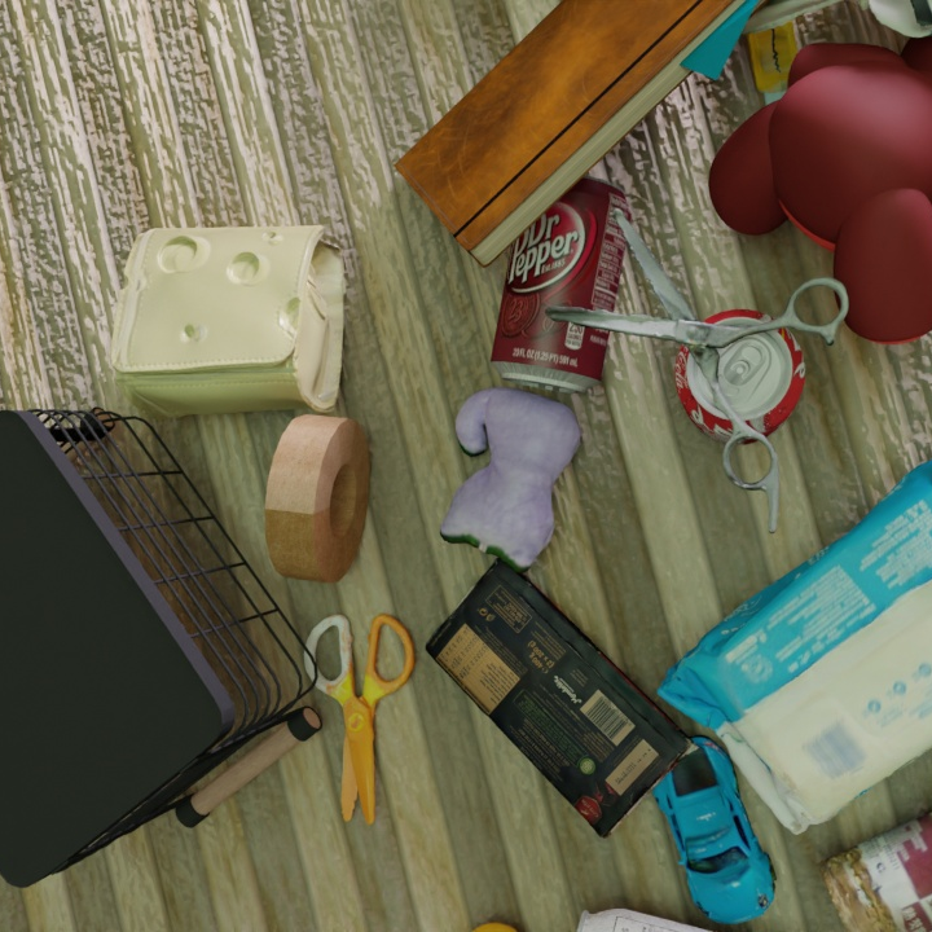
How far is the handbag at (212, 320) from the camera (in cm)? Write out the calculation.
Endpoints: (114, 320), (343, 320)
Real span ≈ 13.4 cm
Span in the image = 343 - 114 = 229 px
Focal length ≈ 1190 px
Distance = focal length × real span / span in the image = 1190 × 13.4 / 229 = 69.6 cm
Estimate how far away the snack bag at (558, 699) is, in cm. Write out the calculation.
Endpoints: (461, 602), (650, 791)
Real span ≈ 15.1 cm
Span in the image = √((650 - 461)² + (791 - 602)²) = 267 px
Distance = focal length × real span / span in the image = 1190 × 15.1 / 267 = 67.3 cm
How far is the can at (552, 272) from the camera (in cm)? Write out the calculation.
Endpoints: (585, 178), (547, 387)
Real span ≈ 11.9 cm
Span in the image = √((585 - 547)² + (387 - 178)²) = 212 px
Distance = focal length × real span / span in the image = 1190 × 11.9 / 212 = 66.8 cm
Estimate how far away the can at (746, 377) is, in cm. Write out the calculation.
Endpoints: (727, 310), (727, 440)
Real span ≈ 6.8 cm
Span in the image = 440 - 310 = 130 px
Distance = focal length × real span / span in the image = 1190 × 6.8 / 130 = 62.2 cm
